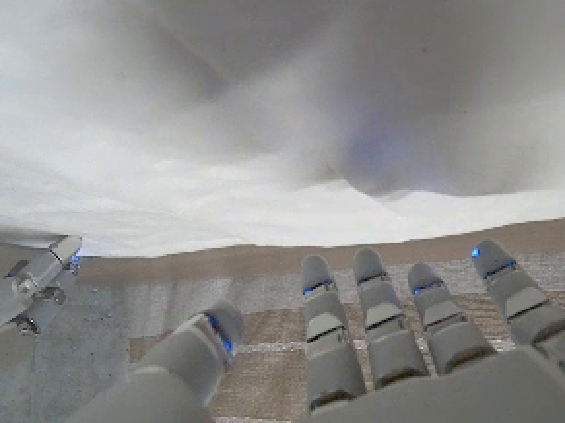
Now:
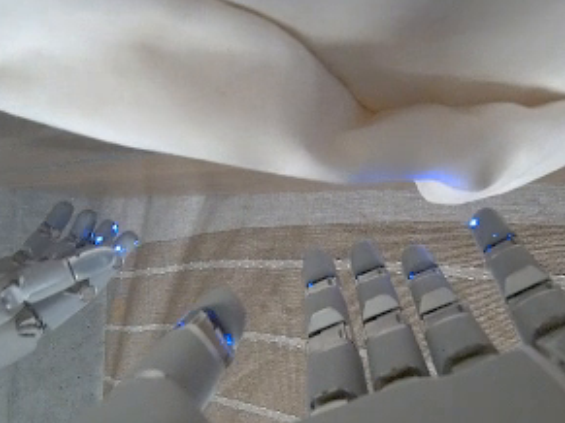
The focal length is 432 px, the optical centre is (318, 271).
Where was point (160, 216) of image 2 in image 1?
[185, 301]
